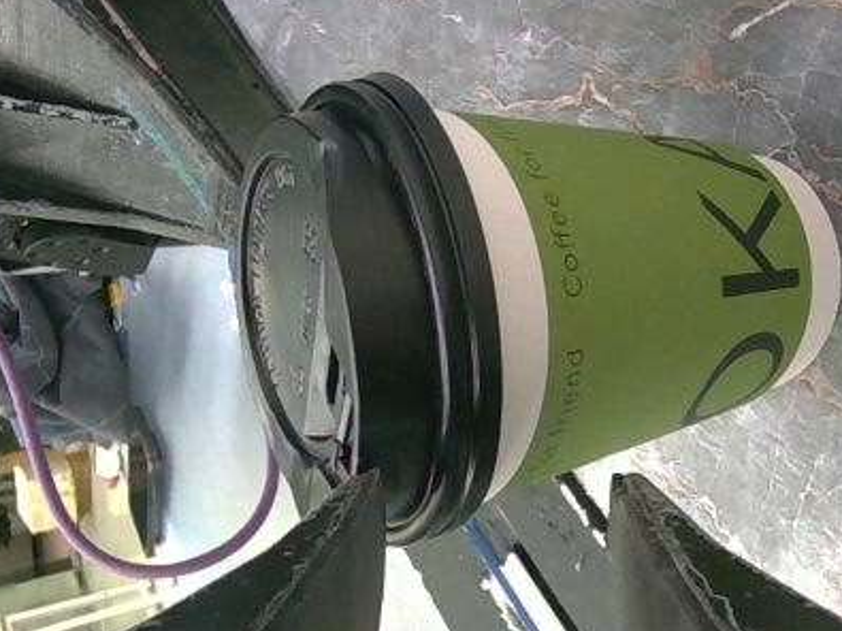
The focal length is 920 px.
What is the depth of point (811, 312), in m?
0.204
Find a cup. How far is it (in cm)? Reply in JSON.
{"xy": [531, 286], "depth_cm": 15.0}
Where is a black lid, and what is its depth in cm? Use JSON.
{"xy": [367, 299], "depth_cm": 13.9}
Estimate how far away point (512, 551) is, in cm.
35.2
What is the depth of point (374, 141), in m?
0.146
